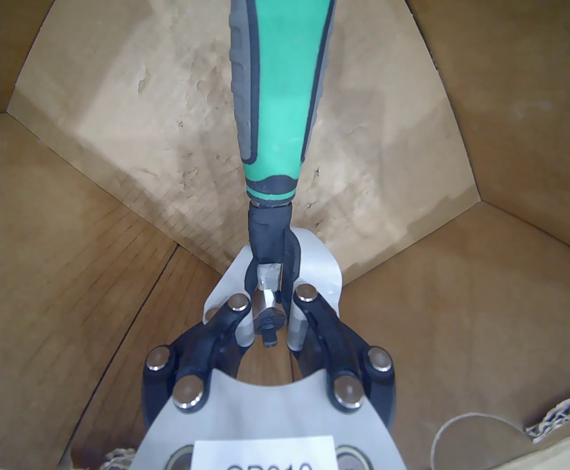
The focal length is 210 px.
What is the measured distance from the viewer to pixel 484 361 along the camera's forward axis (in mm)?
117

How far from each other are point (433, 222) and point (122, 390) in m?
0.247

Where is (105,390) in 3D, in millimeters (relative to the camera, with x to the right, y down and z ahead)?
(-77, 68, 93)

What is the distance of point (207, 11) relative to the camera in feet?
0.347

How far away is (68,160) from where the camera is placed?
0.140m

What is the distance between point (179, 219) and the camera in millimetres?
172

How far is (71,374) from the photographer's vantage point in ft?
0.283

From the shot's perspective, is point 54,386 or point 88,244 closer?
point 54,386

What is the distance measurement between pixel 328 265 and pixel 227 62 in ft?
0.422

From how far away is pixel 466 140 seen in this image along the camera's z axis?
5.72 inches

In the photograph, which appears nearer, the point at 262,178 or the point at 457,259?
the point at 262,178

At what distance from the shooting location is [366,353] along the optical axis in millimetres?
68

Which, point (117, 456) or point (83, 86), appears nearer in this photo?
point (117, 456)

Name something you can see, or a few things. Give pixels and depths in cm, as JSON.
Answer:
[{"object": "box", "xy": [89, 267], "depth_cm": 11.7}]

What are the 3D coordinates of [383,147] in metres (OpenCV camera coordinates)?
(0.076, -0.064, 0.148)

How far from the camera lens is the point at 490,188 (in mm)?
152

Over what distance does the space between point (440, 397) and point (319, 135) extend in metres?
0.179

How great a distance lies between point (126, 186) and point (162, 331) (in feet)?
0.346
